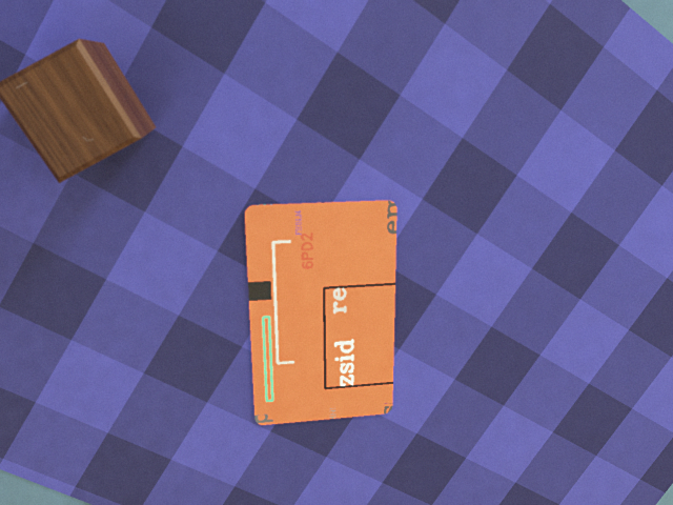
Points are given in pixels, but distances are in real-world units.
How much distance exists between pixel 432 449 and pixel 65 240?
162 millimetres

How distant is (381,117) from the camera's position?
0.21 meters

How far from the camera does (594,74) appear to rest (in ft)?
0.73

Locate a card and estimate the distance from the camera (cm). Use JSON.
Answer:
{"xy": [322, 308], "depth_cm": 23.1}

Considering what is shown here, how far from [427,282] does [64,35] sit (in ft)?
0.48

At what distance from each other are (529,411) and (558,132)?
11.5 centimetres

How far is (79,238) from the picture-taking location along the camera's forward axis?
21.1cm

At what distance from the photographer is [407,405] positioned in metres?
0.25

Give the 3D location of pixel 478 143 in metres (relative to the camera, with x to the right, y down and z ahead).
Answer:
(0.051, -0.039, 0.223)

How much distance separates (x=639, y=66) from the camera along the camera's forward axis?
0.734 ft

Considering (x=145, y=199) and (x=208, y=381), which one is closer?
(x=145, y=199)

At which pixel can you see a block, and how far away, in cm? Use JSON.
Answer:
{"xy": [75, 107], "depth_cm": 16.7}

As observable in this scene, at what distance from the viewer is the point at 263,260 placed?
222 millimetres

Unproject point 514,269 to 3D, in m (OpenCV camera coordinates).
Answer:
(0.069, 0.007, 0.239)

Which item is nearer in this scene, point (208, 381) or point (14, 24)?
point (14, 24)

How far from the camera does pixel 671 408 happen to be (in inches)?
10.60

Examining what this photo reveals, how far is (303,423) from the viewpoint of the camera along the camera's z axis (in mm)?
244

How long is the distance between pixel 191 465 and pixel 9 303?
0.09 metres
